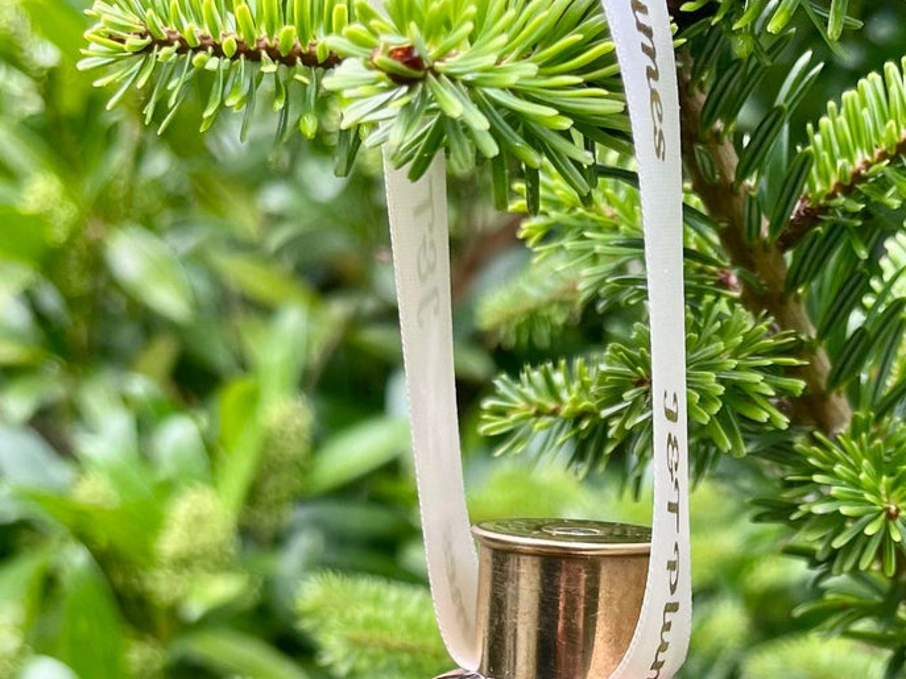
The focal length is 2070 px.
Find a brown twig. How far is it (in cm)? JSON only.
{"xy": [757, 264], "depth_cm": 28.1}
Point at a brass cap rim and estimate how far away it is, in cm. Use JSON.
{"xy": [566, 537], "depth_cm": 26.4}
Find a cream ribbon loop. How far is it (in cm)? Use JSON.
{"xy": [658, 189], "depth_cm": 23.1}
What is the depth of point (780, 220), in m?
0.278
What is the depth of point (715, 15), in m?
0.253
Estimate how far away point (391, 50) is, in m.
0.215
